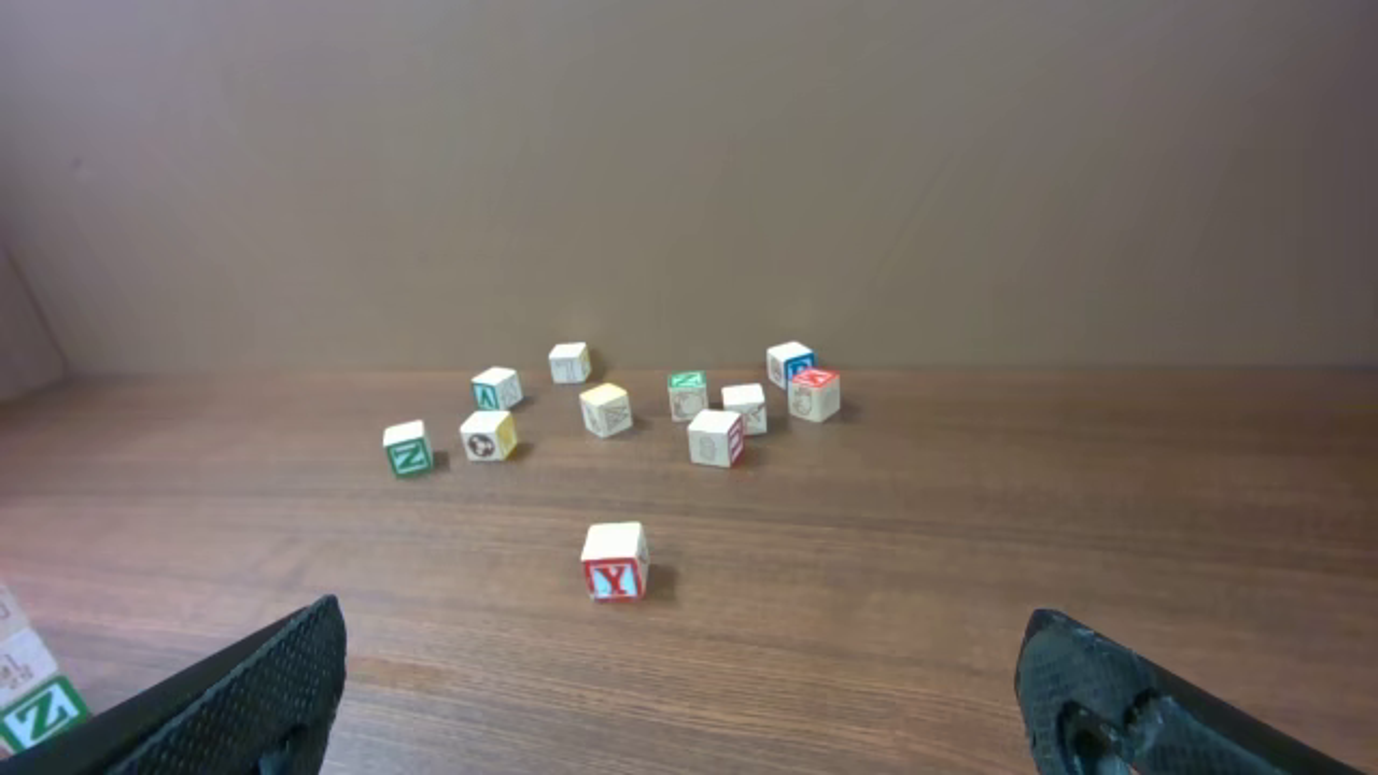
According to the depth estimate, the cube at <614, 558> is 15 in from the camera.
